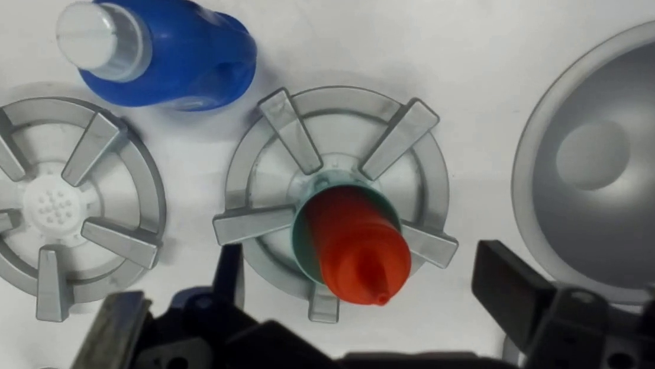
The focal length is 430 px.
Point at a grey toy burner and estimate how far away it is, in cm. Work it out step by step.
Position in the image: (53, 217)
Opposite edges: (35, 295), (76, 99)
Size in the image = √((76 − 35)² + (295 − 99)²) = 200 px
True size ≈ 12.2 cm
Distance = focal length × true size ÷ size in the image = 430 × 12.2 ÷ 200 = 26.2 cm
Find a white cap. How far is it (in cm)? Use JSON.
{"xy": [103, 33], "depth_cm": 12.9}
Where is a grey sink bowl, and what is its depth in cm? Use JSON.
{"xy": [587, 170], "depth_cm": 27.3}
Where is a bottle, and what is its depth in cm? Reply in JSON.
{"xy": [163, 52], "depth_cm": 15.6}
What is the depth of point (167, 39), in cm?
15.5
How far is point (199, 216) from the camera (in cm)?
27.3
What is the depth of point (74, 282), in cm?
28.0
